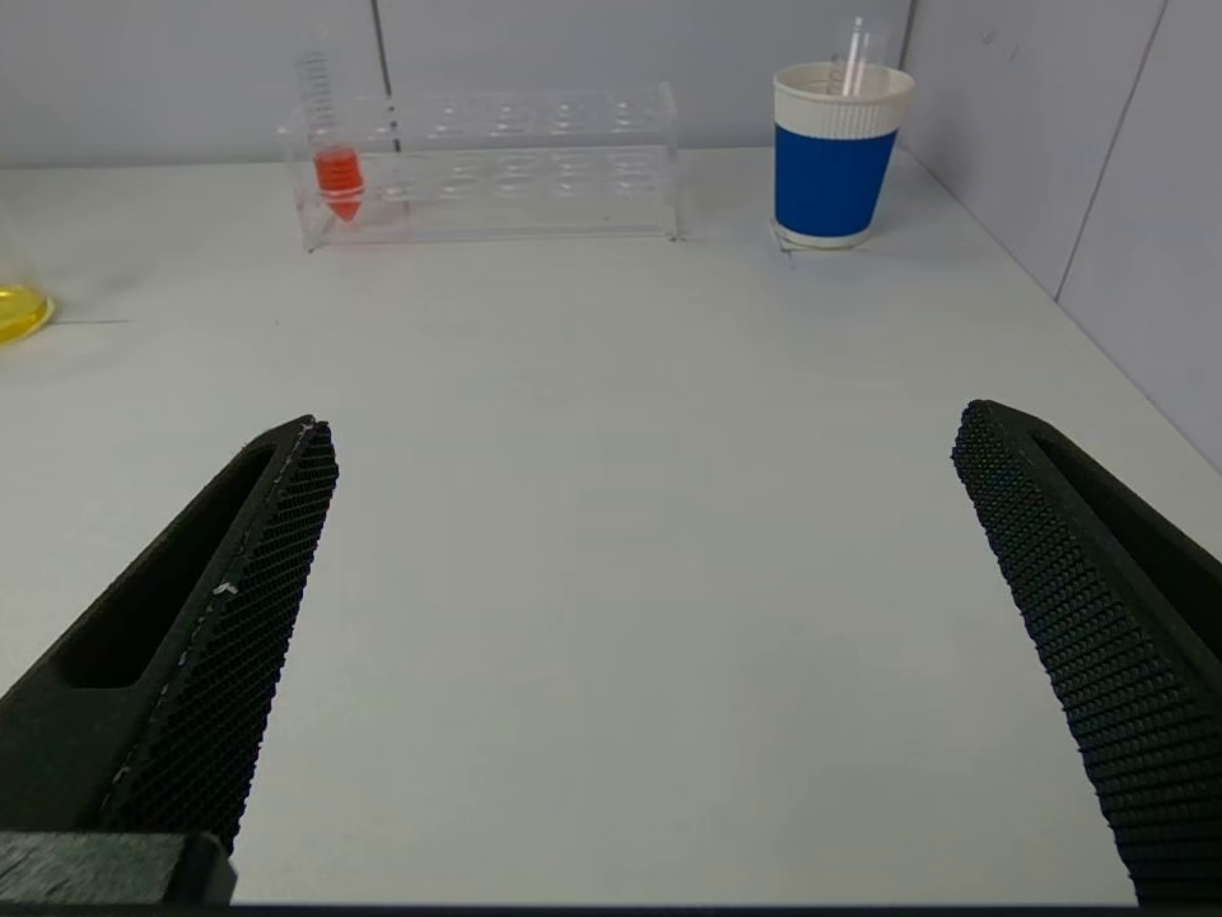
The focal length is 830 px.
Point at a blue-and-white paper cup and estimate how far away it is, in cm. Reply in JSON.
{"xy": [833, 129], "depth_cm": 45.0}
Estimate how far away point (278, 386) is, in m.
0.399
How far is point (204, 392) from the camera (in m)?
0.396
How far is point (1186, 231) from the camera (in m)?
0.343
